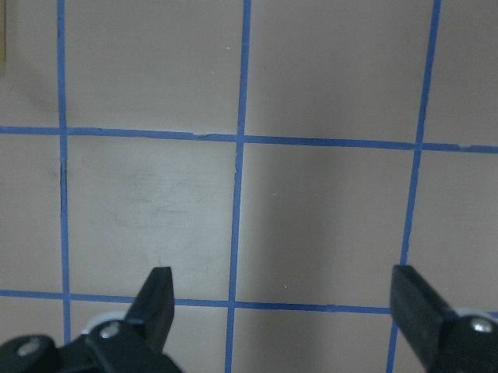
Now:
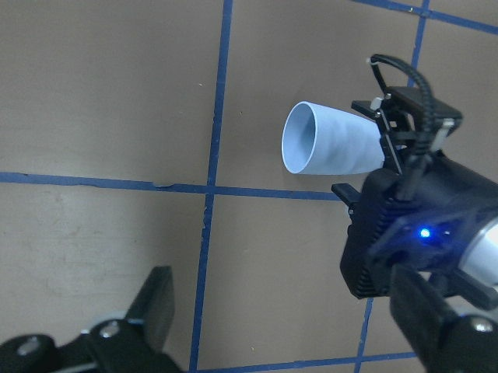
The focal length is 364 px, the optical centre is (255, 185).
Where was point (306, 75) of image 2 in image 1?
[322, 31]
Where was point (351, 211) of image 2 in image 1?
moved
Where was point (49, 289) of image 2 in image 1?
[117, 220]
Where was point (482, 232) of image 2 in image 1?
moved
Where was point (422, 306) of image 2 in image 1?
on the gripper
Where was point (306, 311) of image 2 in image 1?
[336, 255]
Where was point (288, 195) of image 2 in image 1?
[311, 143]
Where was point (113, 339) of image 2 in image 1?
on the gripper
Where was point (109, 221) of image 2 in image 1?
[160, 165]
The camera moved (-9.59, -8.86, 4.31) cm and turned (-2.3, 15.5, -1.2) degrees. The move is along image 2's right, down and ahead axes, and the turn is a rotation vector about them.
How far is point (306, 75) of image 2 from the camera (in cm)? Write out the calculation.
Same point in image 1: (322, 31)
Lens distortion: small
With the camera's turn undone = (322, 31) rotated by (2.3, -15.5, 1.2) degrees = (226, 16)
Parallax in x = 226 − 306 = -80 px
Pixels from centre = 226 − 255 = -29 px
Depth = (focal length × move right − pixels from centre × move ahead) / parallax = (364 × (-9.59) − (-29) × 4.31) / (-80) = (-3490.76 − (-124.99)) / (-80) = -3365.77 / (-80) = 42.1 cm
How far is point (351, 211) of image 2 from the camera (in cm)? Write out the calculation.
Same point in image 1: it moved, so can't triangulate
Estimated depth ≈ 32.9 cm
